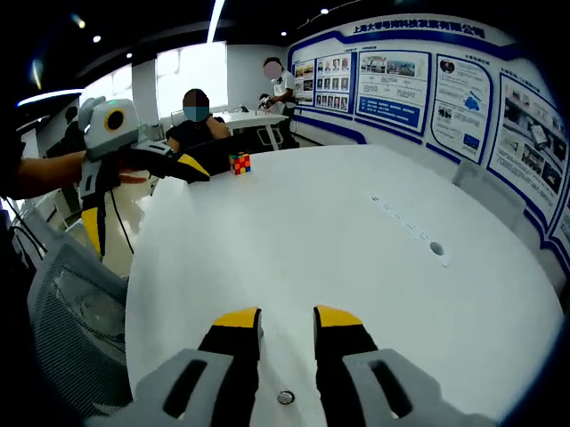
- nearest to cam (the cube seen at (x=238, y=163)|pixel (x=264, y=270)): pixel (x=264, y=270)
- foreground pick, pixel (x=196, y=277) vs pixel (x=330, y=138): pixel (x=196, y=277)
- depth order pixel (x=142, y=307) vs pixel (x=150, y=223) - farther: pixel (x=150, y=223)
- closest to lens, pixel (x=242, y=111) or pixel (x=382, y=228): pixel (x=382, y=228)
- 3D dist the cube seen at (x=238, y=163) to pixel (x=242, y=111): 294 cm
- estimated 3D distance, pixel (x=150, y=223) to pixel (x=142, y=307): 24 cm
